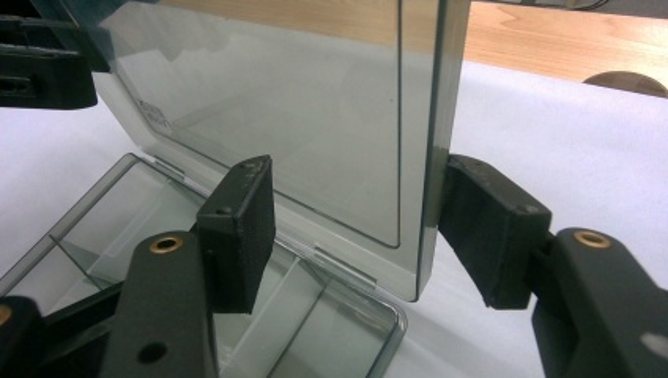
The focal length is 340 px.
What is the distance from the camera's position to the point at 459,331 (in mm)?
156

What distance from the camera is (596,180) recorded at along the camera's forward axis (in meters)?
0.17

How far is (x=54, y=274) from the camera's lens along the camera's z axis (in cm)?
20.3

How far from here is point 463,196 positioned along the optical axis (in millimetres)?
91

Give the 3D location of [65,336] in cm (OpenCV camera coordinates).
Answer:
(-4.9, 2.7, 6.2)

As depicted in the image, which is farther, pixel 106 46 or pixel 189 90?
pixel 106 46

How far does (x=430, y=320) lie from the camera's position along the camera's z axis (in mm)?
161

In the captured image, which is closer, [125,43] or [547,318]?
[547,318]

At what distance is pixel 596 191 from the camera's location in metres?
0.17

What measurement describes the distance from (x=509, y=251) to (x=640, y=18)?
294 mm

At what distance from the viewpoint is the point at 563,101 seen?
205 millimetres

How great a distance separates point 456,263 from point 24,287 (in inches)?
9.36

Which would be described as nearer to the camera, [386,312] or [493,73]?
[386,312]

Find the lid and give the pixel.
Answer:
[315, 118]

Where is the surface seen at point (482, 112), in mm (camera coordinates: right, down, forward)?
(94, -48, 216)

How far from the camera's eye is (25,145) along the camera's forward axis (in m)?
0.33

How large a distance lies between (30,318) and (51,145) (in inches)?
13.59

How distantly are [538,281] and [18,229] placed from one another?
35.2 cm
